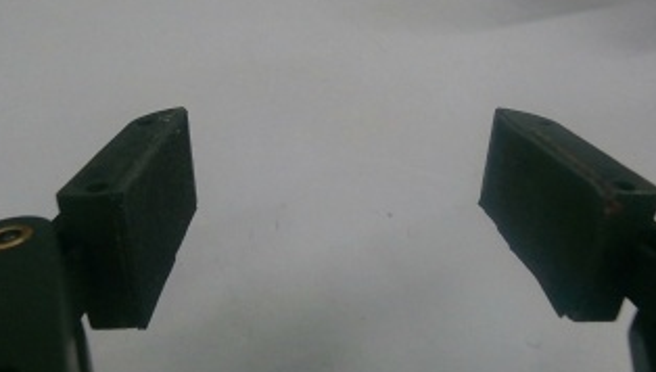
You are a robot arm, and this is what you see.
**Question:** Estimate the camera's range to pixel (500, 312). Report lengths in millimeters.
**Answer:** 148 mm

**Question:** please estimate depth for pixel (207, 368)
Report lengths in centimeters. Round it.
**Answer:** 13 cm

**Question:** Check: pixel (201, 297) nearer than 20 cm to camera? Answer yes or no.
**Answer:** Yes

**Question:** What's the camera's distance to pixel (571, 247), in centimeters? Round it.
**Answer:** 8 cm

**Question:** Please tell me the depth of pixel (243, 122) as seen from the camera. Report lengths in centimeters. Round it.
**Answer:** 20 cm

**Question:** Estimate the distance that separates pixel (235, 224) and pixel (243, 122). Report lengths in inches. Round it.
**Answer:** 2 in

